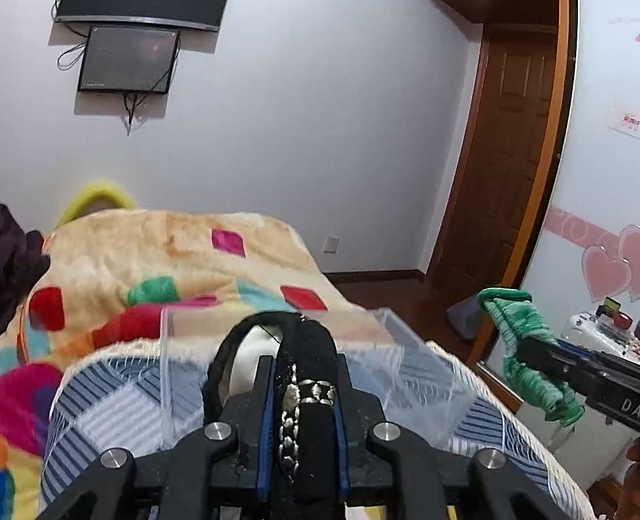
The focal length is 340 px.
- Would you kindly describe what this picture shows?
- A black gripper holds a dark item with shiny decoration above a clear plastic container on a bed with colourful bedding, while another gripper at the right holds a green cloth.
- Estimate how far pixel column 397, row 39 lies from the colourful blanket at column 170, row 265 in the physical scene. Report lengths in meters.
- 1.84 meters
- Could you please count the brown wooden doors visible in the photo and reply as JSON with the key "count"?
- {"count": 1}
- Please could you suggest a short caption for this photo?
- Robot gripper in a bedroom
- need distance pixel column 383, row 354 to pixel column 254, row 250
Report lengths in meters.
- 0.53 meters
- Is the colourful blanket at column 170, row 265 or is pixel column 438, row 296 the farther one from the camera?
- pixel column 438, row 296
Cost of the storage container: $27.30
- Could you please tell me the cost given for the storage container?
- The storage container's cost is given as $27.30.
